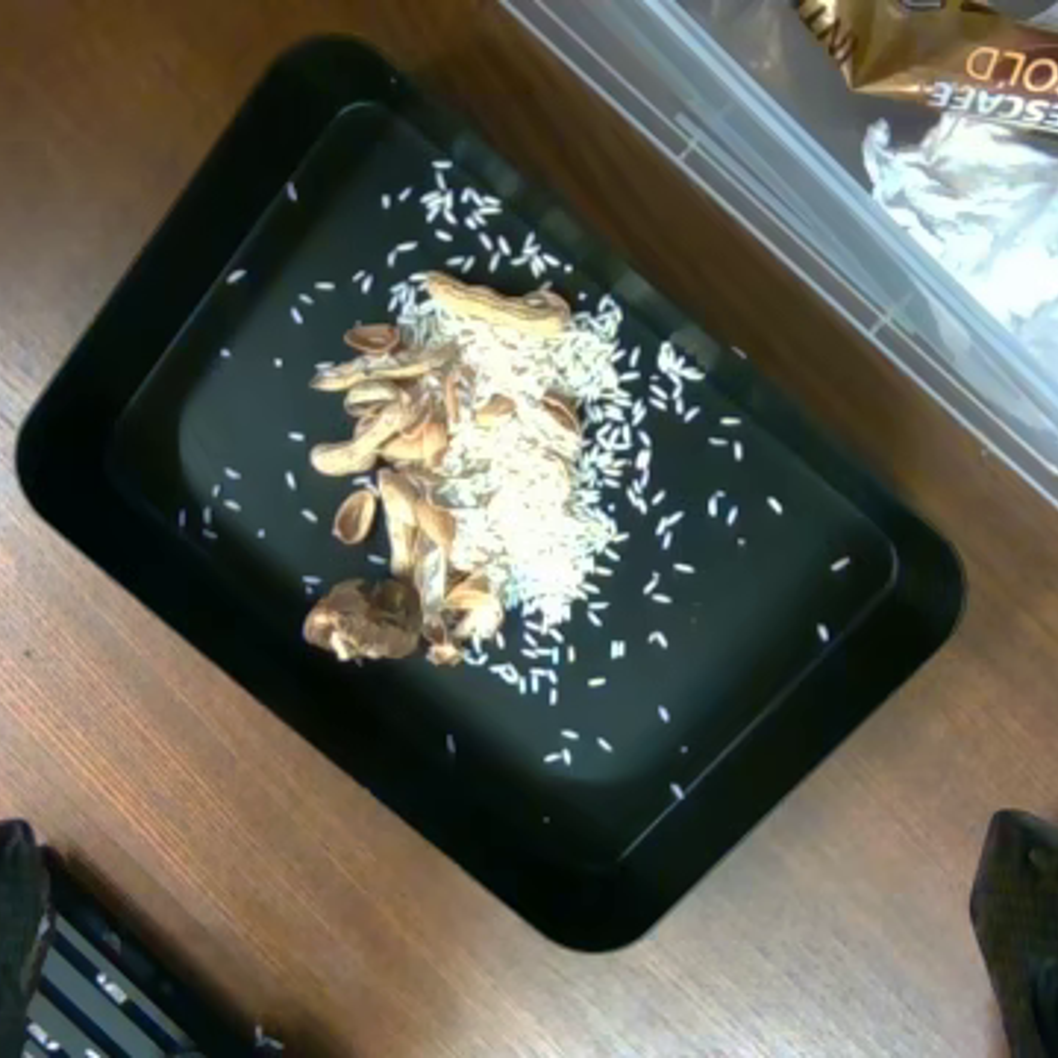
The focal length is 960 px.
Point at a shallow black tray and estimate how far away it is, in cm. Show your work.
Position in the image: (815, 606)
Edge pixels: (154, 237), (799, 780)
Apparent size = √((799 - 154)² + (780 - 237)²) = 843 px
Real size ≈ 27.6 cm
Distance = focal length × real size / apparent size = 960 × 27.6 / 843 = 31.4 cm
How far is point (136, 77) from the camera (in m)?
0.329
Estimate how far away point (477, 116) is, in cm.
31.9
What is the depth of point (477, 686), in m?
0.354
